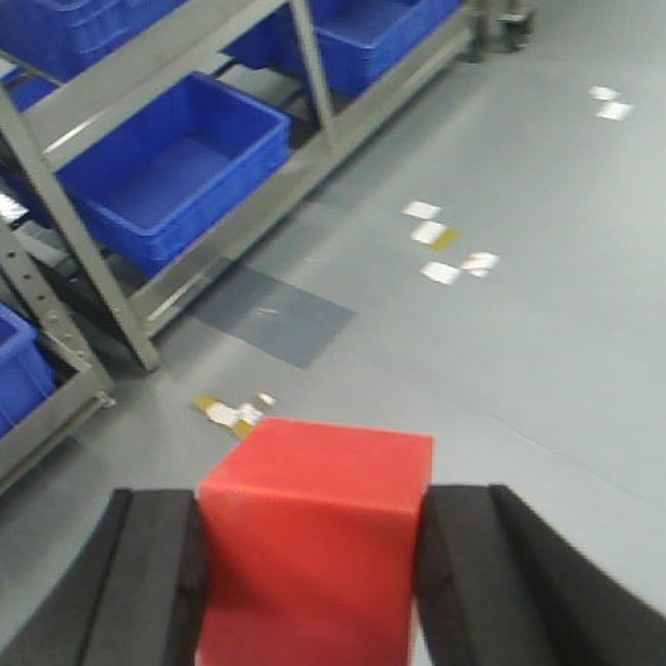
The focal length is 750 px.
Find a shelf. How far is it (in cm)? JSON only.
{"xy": [129, 83], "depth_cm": 114.7}
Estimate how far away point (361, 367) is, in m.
1.48
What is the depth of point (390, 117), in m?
1.86
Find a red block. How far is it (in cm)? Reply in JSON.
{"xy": [311, 558], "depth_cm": 10.8}
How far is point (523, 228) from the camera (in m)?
1.56
